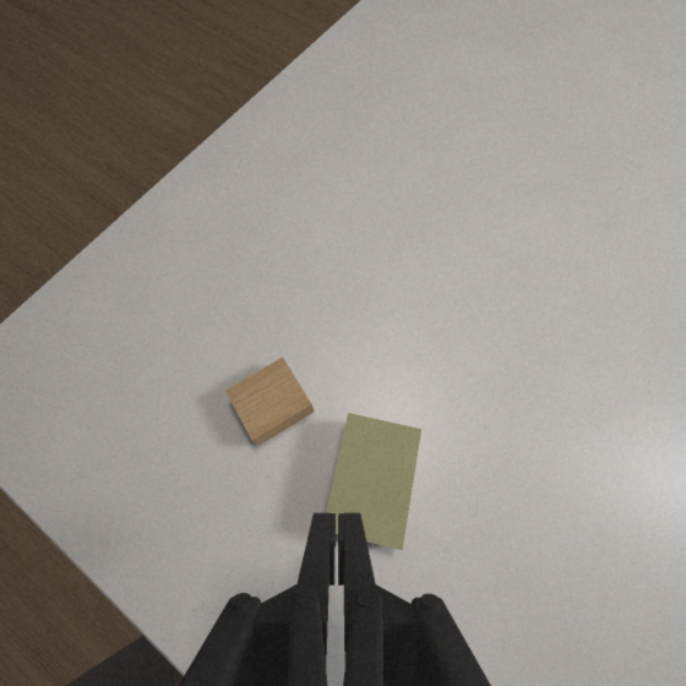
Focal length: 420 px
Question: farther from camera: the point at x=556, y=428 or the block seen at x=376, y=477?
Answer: The point at x=556, y=428

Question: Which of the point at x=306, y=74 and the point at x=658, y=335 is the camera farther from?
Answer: The point at x=306, y=74

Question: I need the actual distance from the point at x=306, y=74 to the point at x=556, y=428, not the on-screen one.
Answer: Approx. 39.7 cm

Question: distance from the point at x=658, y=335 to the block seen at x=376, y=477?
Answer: Approx. 24.1 cm

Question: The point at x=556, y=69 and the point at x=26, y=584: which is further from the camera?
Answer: The point at x=26, y=584

